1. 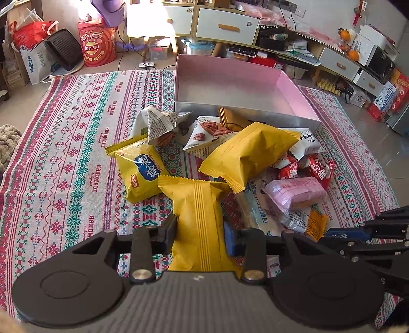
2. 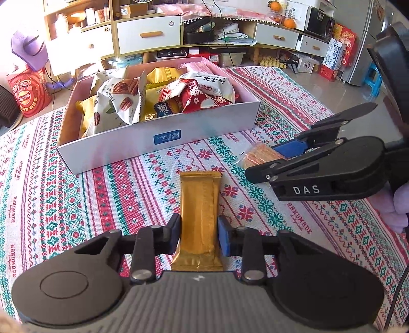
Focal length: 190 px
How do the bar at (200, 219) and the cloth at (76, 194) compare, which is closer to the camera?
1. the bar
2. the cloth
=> 1.
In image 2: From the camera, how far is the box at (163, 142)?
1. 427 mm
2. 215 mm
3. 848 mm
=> 2.
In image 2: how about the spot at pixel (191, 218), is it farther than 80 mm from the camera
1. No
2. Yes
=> 2.
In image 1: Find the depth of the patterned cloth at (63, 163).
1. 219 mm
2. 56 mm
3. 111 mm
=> 1.
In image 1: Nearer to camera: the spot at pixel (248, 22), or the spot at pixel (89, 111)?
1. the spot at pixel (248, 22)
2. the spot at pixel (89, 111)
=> 2.
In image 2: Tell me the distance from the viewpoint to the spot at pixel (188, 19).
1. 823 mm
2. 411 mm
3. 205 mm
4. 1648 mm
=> 1.
